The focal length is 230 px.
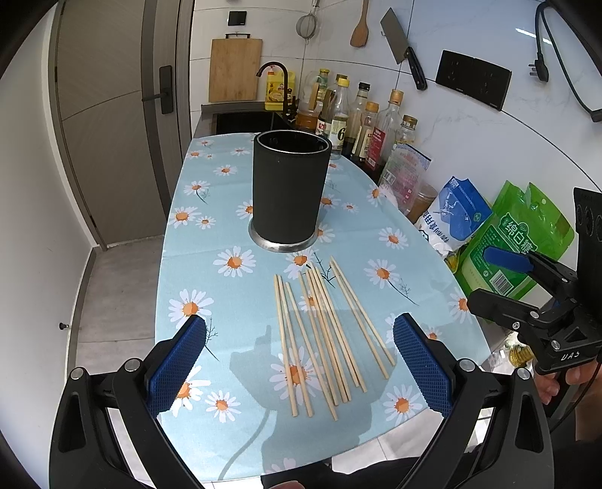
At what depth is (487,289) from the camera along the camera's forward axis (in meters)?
0.30

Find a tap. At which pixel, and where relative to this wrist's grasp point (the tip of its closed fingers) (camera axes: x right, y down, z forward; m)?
(285, 84), offset (-0.080, -0.840, 0.779)

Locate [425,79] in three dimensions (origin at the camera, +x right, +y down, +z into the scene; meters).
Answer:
(0.281, -0.394, 0.364)

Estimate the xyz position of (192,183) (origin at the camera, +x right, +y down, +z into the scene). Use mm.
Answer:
(-254, -157, 477)

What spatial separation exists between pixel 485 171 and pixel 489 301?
34.9 centimetres

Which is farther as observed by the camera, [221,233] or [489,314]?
[221,233]

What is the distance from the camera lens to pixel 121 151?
959 mm

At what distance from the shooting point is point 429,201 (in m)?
0.41

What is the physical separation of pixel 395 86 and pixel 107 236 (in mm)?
1931

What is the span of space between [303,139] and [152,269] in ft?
4.71

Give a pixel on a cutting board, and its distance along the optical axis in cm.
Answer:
[235,70], 87.2 cm

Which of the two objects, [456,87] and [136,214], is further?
[136,214]

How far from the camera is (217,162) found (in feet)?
1.84

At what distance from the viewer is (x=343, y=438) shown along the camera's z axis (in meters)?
0.18

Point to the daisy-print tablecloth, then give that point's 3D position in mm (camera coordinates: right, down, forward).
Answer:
(211,211), at (-173, -77, 414)

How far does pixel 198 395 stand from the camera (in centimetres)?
19.9

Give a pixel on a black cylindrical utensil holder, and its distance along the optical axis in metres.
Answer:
(289, 186), 0.289 metres

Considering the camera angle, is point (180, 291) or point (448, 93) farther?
point (448, 93)

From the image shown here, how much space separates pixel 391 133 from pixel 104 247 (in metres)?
1.96

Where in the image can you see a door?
[113, 113]

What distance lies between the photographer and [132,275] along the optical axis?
125.5cm

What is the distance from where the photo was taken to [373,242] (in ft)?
1.34
